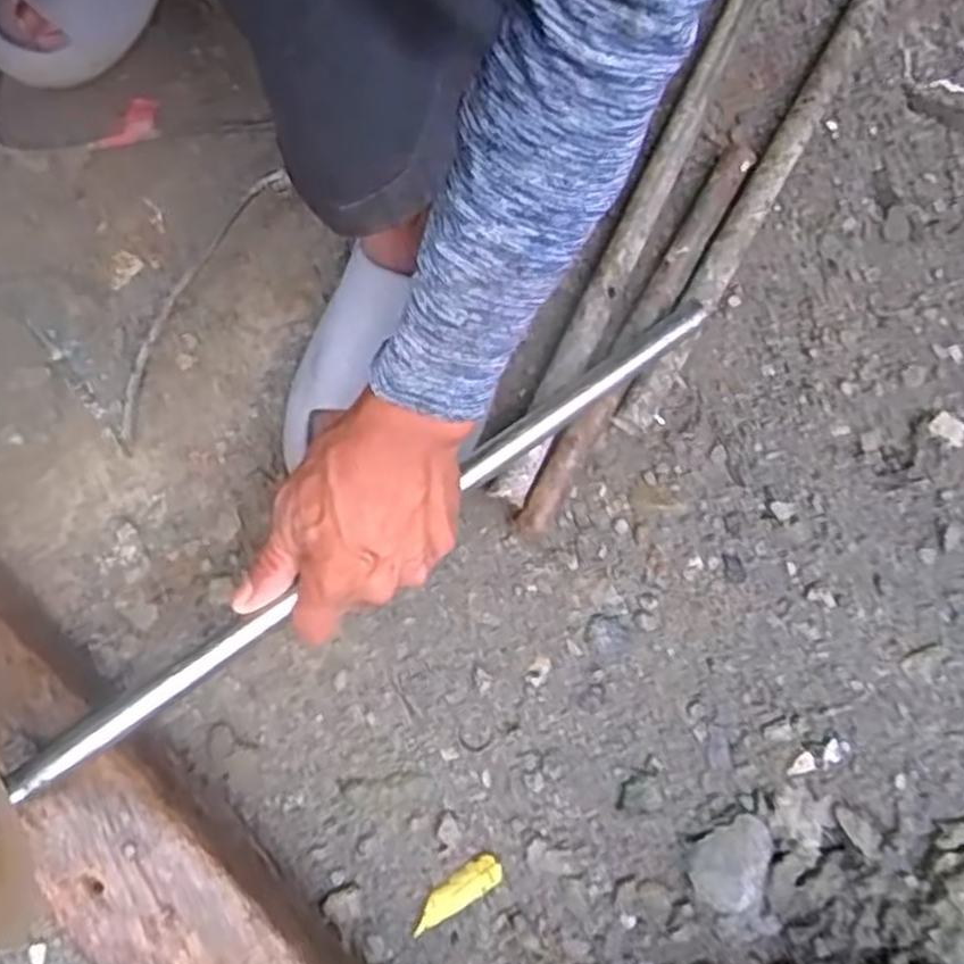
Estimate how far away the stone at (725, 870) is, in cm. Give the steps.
Edge pixels: (737, 815), (737, 915)
True size ≈ 5.5 cm
Apparent size = 915 - 815 = 100 px
Focal length ≈ 820 px
Depth = focal length * true size / apparent size = 820 * 5.5 / 100 = 45.1 cm
